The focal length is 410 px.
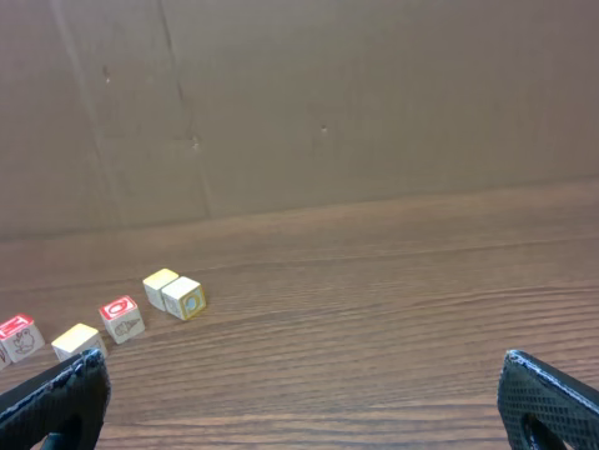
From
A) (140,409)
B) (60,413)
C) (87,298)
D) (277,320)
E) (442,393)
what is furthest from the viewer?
(87,298)

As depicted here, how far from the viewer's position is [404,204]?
60.2 cm

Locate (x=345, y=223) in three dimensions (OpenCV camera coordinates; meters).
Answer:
(0.064, -0.003, 0.572)

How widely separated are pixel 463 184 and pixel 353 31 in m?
0.279

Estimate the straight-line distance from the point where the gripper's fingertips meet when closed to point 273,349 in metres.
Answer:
0.283

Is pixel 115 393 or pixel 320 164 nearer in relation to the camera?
pixel 115 393

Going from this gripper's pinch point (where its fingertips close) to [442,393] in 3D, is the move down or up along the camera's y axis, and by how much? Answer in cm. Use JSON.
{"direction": "down", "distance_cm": 9.1}

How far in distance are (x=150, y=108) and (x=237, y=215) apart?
20.3 cm

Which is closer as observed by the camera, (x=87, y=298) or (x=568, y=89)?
(x=87, y=298)

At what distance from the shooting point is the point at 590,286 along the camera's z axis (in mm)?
383

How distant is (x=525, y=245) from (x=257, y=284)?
0.310 meters

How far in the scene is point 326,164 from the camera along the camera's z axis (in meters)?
0.610

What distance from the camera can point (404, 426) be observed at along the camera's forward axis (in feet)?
0.918

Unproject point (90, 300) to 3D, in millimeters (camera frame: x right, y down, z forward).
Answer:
(-247, 89, 477)

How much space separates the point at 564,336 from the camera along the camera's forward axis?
0.334 m

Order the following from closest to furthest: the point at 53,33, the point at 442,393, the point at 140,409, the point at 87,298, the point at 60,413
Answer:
the point at 60,413 < the point at 442,393 < the point at 140,409 < the point at 87,298 < the point at 53,33

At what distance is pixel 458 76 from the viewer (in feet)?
1.811

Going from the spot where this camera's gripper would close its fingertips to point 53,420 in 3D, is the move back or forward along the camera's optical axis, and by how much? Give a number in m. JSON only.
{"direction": "back", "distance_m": 0.020}

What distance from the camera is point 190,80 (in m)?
0.562

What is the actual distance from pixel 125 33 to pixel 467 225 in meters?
0.517

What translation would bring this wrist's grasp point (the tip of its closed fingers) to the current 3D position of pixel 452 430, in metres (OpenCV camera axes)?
(0.104, 0.105, 0.178)

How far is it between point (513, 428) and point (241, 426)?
0.251m

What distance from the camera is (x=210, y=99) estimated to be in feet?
1.880

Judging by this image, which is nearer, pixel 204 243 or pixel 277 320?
pixel 277 320

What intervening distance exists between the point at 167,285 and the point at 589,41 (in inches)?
24.22

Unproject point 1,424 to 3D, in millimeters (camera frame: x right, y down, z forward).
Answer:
(-46, 31, 63)

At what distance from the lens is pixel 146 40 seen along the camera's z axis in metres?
0.541
